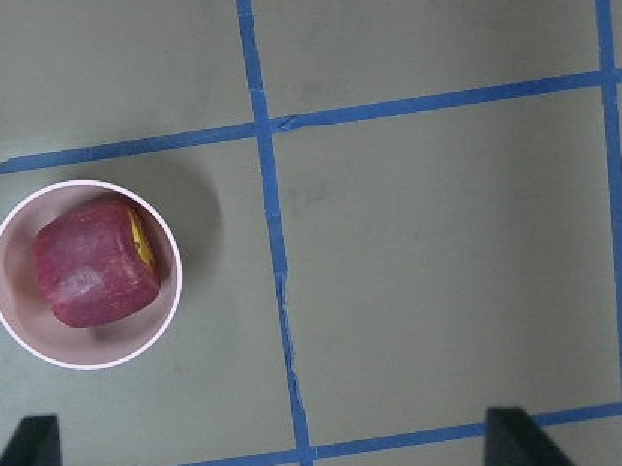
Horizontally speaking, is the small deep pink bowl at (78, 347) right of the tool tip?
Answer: Nope.
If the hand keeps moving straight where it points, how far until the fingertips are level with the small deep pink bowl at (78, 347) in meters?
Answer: Roughly 0.277m.
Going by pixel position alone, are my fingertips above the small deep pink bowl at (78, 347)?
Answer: Nope.
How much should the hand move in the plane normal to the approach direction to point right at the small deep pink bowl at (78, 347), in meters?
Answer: 0.102m to the left; 0.081m down.
